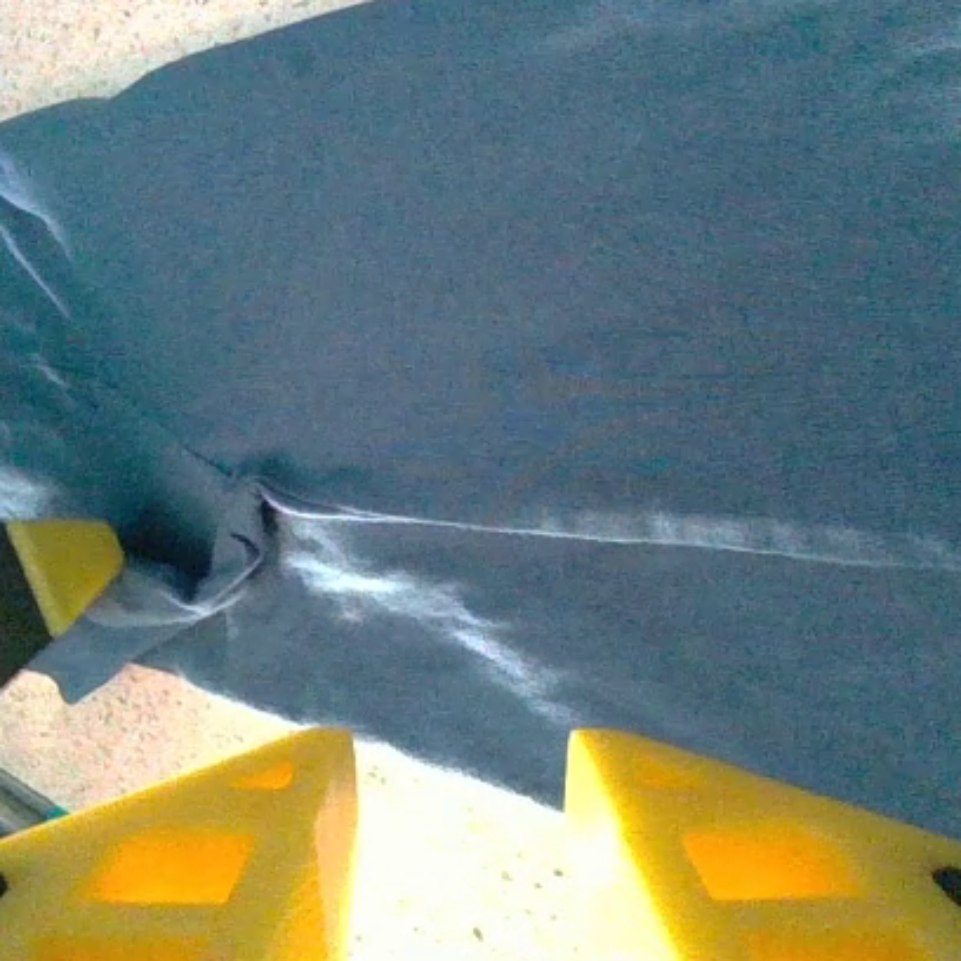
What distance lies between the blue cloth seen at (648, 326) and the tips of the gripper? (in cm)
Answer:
13.0 cm
